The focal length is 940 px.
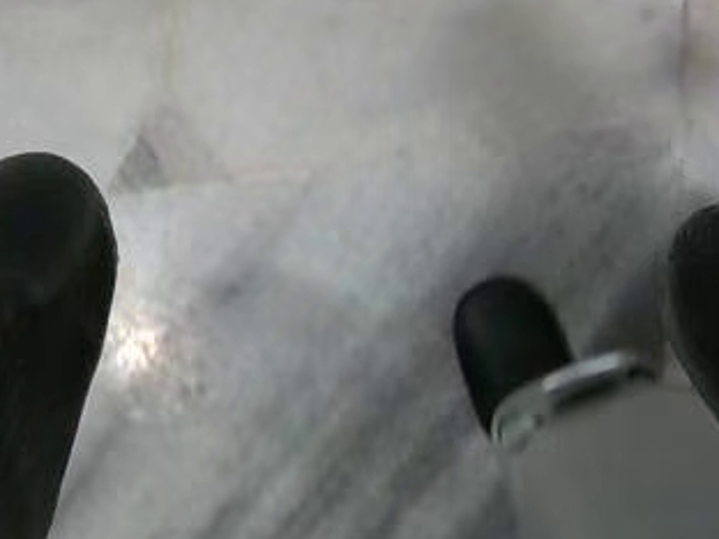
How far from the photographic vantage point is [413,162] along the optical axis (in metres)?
0.637

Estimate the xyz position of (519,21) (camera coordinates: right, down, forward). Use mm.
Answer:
(109, -168, 628)

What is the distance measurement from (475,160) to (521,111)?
45mm

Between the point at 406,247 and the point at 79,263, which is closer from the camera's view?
the point at 79,263

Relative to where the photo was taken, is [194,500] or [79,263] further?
[194,500]

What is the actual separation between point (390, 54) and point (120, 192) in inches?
8.23

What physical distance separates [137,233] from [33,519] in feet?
1.914

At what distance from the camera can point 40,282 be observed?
0.077m

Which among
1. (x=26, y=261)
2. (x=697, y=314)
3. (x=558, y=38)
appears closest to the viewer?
(x=26, y=261)

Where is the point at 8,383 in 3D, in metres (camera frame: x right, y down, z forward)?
(-0.026, 0.008, 0.069)

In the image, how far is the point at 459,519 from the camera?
649 millimetres

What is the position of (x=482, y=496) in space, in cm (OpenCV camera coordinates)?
(8.3, 15.3, 64.7)

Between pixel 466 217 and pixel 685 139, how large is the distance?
15.7 centimetres

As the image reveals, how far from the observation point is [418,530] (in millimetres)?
650

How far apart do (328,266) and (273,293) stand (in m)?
0.042

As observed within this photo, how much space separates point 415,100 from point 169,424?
0.920 feet

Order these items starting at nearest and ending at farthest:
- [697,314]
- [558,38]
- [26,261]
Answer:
1. [26,261]
2. [697,314]
3. [558,38]

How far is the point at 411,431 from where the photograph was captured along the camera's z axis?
64.7 cm

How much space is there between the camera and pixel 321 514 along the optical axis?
2.141ft

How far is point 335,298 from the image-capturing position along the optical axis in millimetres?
644

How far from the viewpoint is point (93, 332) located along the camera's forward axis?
9.4 cm

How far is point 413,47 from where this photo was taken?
2.071 ft

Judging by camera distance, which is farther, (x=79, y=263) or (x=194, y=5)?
(x=194, y=5)
